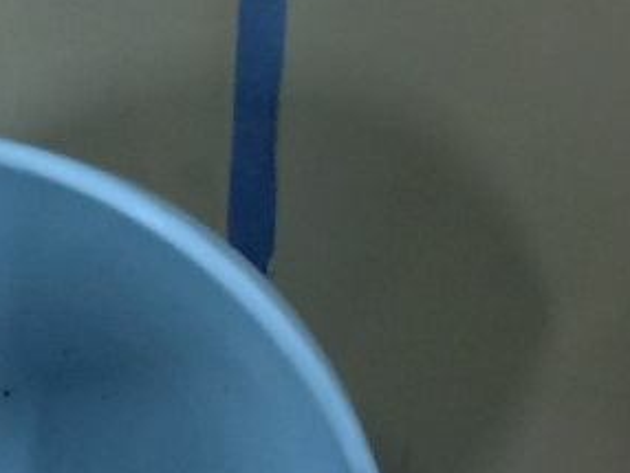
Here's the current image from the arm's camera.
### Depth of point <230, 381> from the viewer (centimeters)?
19.0 cm

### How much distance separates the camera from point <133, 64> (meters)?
0.207 m

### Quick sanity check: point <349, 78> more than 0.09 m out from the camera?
yes

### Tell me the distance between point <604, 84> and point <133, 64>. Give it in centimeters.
9.4 cm

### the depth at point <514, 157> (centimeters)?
20.5 cm

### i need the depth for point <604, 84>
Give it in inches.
8.0 in

